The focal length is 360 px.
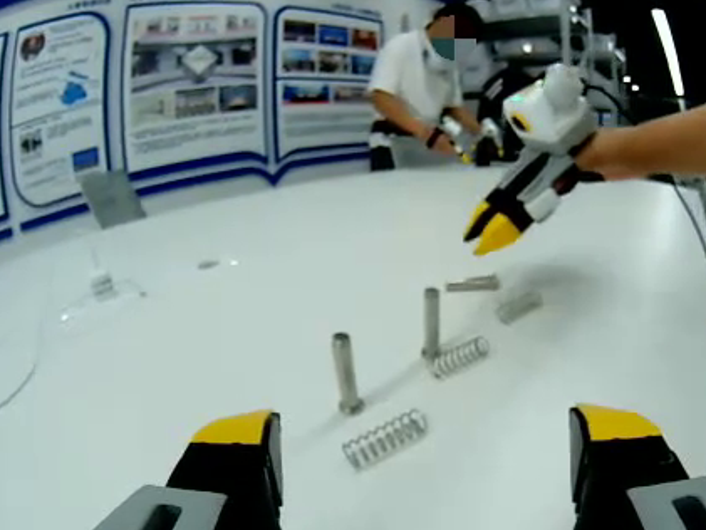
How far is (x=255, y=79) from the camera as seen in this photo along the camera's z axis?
2.017 metres

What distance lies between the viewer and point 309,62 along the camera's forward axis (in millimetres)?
2184

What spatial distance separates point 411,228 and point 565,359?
0.401 metres

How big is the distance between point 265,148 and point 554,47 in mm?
2580

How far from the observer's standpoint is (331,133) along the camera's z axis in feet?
8.125

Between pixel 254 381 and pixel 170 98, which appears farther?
pixel 170 98

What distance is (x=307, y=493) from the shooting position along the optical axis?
16.7 centimetres

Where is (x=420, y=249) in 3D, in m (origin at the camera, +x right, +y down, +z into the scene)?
(0.098, -0.023, 0.513)

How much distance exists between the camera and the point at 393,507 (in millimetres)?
154

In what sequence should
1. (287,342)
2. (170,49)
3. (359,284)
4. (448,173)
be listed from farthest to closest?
(170,49), (448,173), (359,284), (287,342)

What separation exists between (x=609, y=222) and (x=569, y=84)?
1.560 ft

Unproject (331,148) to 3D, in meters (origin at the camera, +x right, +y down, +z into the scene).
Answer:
(-0.178, -0.846, 2.509)

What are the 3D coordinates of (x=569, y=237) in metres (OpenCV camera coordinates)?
(0.358, -0.044, 0.513)

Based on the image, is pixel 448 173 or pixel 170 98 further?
pixel 170 98

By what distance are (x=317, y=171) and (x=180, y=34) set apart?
1.389 metres

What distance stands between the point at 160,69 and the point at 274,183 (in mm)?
1101

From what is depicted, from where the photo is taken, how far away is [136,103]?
63.80 inches

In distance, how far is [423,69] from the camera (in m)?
1.225

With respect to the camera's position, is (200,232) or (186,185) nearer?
(200,232)

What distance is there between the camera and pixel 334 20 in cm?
215.8

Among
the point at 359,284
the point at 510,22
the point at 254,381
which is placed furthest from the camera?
the point at 510,22

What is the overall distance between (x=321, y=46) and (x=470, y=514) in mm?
2658

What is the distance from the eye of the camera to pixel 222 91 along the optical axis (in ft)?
6.293
